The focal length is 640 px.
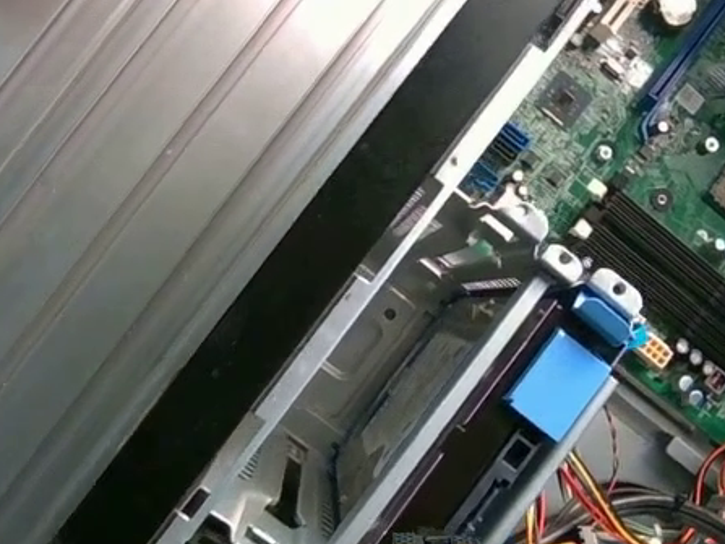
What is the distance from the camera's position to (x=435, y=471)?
17.9cm

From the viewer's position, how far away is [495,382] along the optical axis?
181 mm

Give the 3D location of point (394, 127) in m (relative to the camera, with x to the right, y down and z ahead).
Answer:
(0.008, -0.035, 0.161)

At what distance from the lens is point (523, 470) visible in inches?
7.14

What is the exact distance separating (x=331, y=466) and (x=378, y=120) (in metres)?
0.20

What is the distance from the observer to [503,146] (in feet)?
1.04

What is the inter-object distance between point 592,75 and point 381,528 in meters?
0.25

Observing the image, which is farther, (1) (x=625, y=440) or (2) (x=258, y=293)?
(1) (x=625, y=440)

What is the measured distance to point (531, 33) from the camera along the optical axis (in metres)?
0.16

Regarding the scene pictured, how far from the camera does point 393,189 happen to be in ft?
0.53

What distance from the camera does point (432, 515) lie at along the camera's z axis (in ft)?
0.59

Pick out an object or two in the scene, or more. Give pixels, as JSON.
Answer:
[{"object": "low drive cage", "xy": [360, 452]}]

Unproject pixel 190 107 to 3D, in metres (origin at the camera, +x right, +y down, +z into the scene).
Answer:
(-0.087, -0.082, 0.334)

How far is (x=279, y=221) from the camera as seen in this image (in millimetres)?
335

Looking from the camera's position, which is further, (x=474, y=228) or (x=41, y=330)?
(x=41, y=330)

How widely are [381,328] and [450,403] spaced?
15.1 centimetres

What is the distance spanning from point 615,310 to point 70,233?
0.27 m

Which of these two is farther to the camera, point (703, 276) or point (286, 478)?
point (703, 276)
